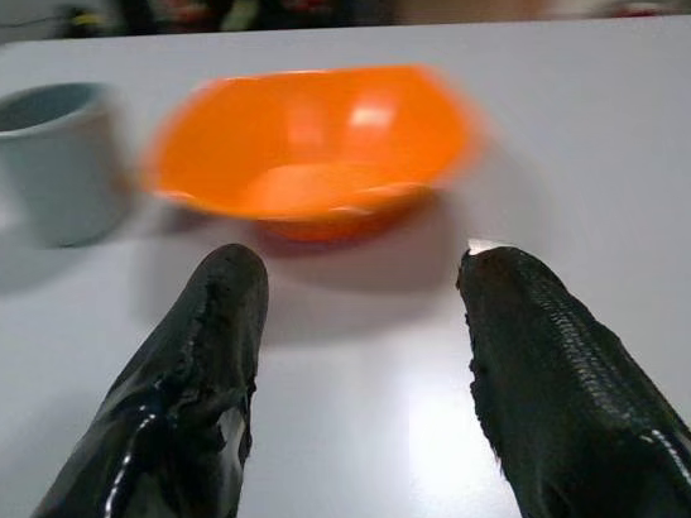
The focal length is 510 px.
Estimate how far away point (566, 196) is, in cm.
33.6
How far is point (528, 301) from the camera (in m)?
0.075
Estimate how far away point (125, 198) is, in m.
0.337
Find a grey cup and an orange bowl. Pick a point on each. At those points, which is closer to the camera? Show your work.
Grey cup: pixel (49, 154), depth ≈ 29.5 cm
Orange bowl: pixel (310, 149), depth ≈ 38.5 cm
Comparison: 29.5 < 38.5
Closer: grey cup
